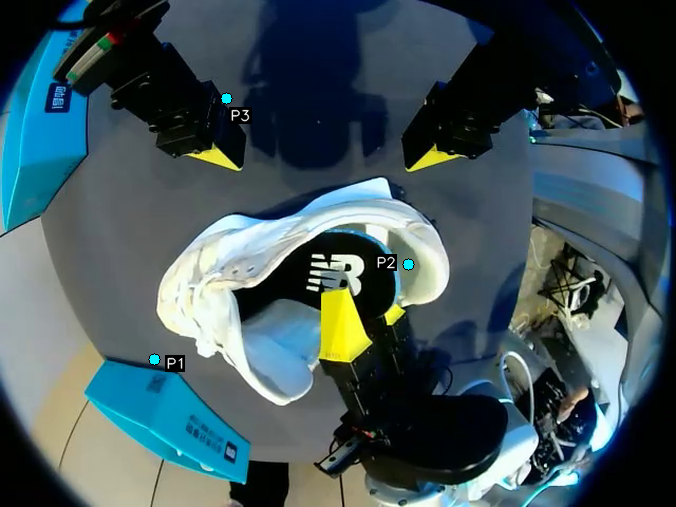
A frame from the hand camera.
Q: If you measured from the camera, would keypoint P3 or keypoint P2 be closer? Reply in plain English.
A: It's keypoint P2.
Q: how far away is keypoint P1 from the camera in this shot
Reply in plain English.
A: It's 29.5 cm away.
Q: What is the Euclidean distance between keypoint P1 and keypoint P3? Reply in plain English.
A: I get 45.1 cm.
